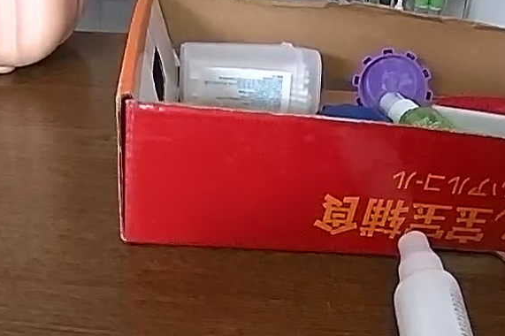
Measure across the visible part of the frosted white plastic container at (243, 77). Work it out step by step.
Physical size: about 8.5 cm
Edge pixels: (179, 74), (321, 80)
Size in pixels = sqrt((321 - 179)^2 + (80 - 74)^2) = 142 px
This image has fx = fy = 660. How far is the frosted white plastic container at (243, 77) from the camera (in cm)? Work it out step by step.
Depth = focal length * physical size / size in pixels = 660 * 8.5 / 142 = 39.5 cm
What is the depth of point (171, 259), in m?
0.29
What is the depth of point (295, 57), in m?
0.38
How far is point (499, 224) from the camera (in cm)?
28.9
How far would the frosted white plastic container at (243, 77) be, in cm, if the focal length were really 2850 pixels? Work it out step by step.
Depth = focal length * physical size / size in pixels = 2850 * 8.5 / 142 = 170.6 cm
